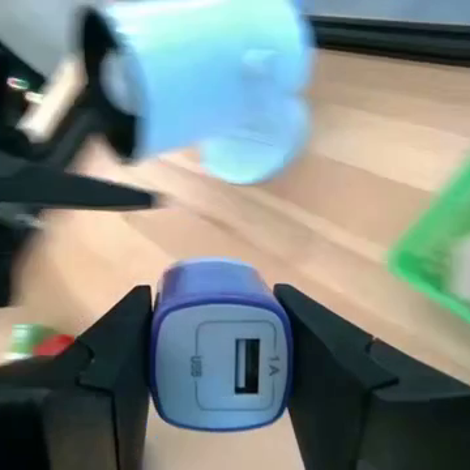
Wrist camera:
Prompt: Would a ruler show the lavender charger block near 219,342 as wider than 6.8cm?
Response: no

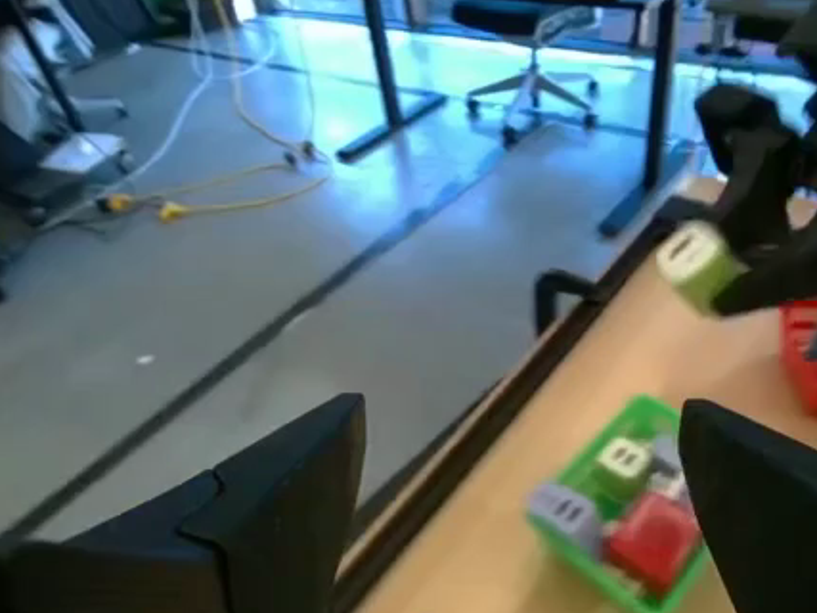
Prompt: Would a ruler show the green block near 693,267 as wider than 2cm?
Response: yes

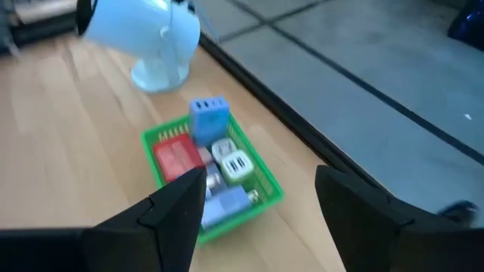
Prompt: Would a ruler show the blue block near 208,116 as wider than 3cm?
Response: yes

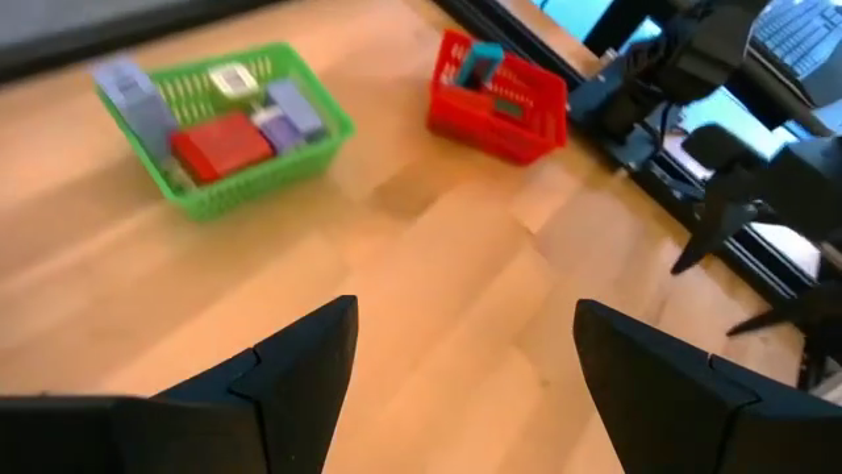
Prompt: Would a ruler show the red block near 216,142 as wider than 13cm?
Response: no

